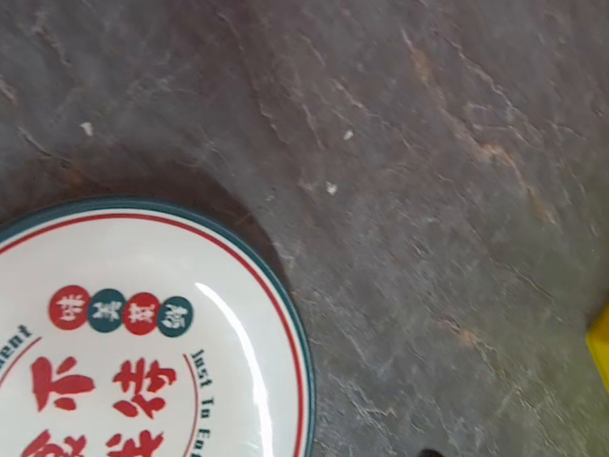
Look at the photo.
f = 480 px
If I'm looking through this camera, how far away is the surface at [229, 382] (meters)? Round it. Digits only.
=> 0.24
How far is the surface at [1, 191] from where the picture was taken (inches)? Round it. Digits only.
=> 7
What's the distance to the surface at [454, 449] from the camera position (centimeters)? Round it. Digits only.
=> 36
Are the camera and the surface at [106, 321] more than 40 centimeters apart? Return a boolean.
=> False
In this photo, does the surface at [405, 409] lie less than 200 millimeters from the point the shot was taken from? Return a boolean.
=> False
